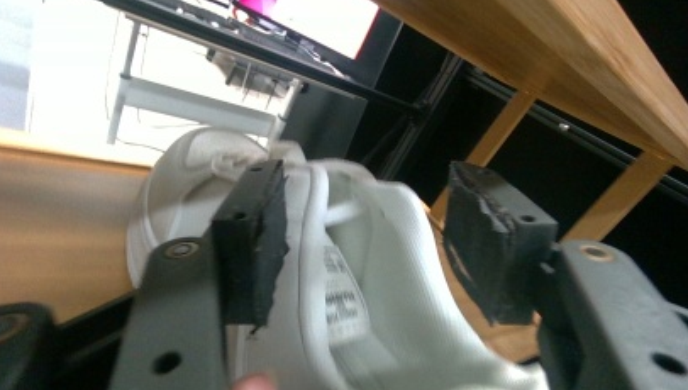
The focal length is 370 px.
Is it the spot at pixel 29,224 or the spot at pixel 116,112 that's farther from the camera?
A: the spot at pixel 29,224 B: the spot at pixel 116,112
B

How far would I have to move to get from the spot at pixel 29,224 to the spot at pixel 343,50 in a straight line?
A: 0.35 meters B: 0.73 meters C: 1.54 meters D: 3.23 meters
C

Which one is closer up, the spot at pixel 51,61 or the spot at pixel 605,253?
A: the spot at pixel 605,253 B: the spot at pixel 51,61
A

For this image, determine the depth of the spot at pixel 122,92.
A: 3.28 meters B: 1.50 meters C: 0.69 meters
B

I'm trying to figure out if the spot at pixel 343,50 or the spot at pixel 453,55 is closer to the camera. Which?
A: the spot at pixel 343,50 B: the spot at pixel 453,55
B

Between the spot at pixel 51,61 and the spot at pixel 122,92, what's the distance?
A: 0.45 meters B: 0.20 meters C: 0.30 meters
A

